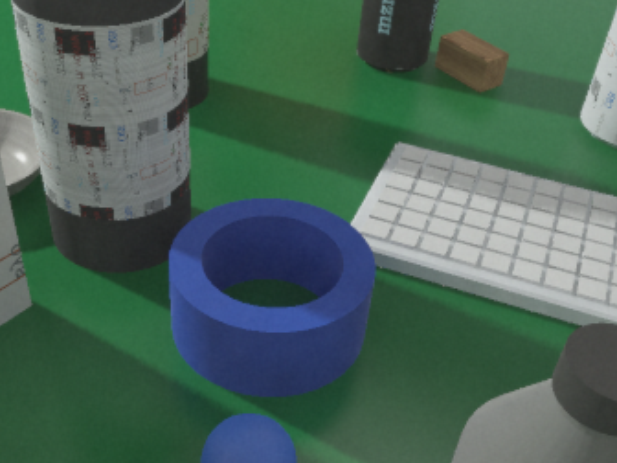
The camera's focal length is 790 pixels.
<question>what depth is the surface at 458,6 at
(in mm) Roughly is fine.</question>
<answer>835 millimeters</answer>
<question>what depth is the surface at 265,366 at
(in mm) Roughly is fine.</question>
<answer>390 millimeters</answer>
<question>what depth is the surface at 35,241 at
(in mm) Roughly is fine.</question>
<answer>489 millimeters</answer>
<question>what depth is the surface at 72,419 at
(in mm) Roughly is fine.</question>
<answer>384 millimeters</answer>
